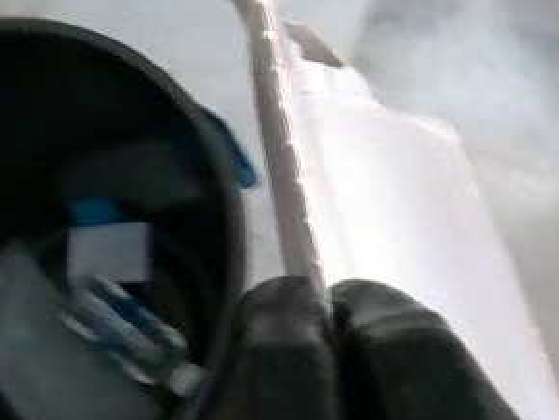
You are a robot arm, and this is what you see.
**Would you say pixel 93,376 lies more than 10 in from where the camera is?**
Yes

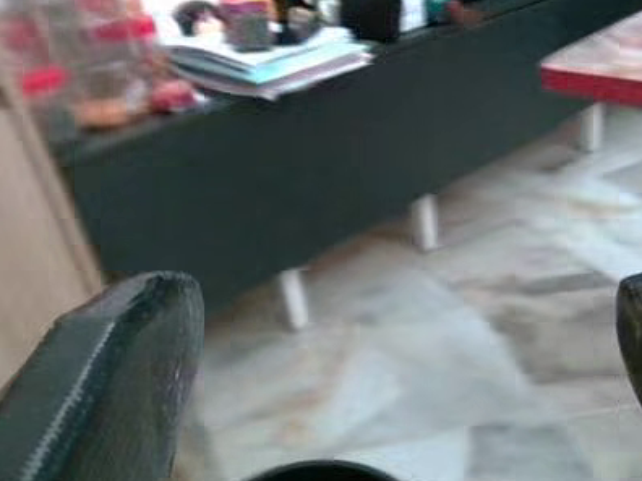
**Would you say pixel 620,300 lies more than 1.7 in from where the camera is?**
Yes

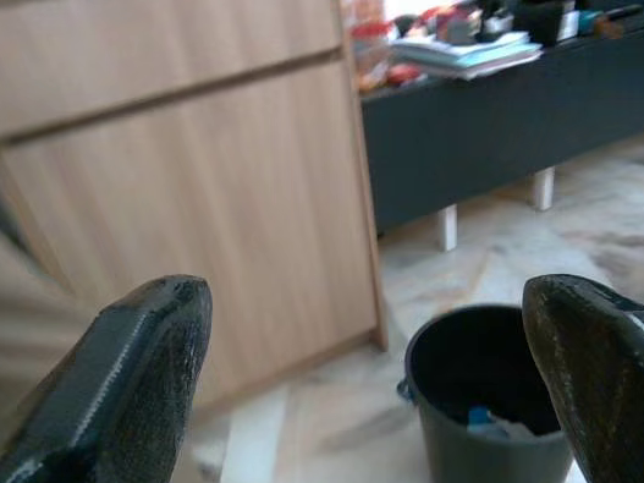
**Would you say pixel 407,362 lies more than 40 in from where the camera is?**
No

